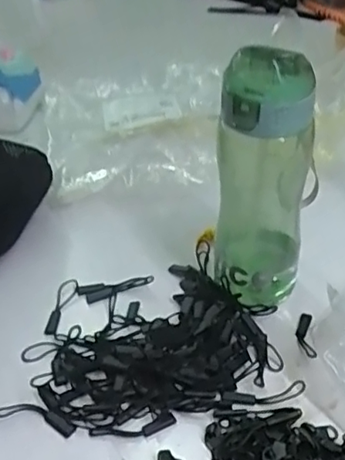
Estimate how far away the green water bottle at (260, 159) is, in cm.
45.2
